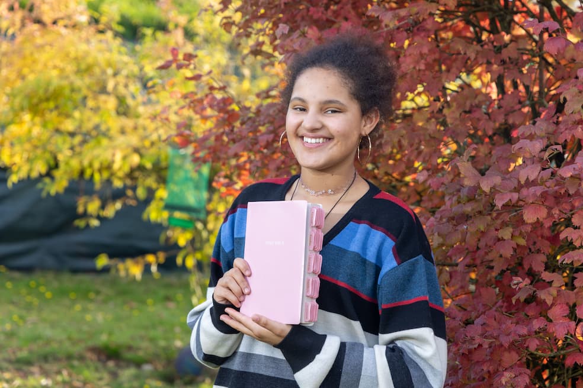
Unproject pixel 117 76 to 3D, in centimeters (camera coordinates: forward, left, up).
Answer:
(612, 144, 98)

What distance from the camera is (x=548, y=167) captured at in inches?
81.4

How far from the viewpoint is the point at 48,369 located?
5.51 metres

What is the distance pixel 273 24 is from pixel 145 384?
335 cm

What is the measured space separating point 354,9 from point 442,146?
25.2 inches

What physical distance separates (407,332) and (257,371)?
0.38 m

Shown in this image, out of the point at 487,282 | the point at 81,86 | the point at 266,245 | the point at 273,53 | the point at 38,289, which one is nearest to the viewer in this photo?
the point at 266,245

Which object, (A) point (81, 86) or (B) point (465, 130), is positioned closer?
(B) point (465, 130)

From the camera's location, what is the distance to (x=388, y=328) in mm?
1601

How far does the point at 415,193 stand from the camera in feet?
9.17

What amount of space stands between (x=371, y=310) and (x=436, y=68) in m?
1.30

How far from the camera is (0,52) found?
19.7 feet

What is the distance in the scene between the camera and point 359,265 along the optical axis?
5.39 feet

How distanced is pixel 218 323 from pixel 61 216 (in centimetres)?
796

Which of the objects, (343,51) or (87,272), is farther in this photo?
(87,272)

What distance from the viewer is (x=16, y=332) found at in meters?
6.36

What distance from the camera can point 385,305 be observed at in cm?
160

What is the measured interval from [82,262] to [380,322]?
27.1 feet

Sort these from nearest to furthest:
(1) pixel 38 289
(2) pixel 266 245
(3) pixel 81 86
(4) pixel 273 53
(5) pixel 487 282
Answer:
1. (2) pixel 266 245
2. (5) pixel 487 282
3. (4) pixel 273 53
4. (3) pixel 81 86
5. (1) pixel 38 289

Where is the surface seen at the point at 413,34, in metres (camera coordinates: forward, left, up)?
(2.49, -0.41, 0.54)

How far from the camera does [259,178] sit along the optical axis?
306cm

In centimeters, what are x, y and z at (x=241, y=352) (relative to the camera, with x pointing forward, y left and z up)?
(174, 12, -38)
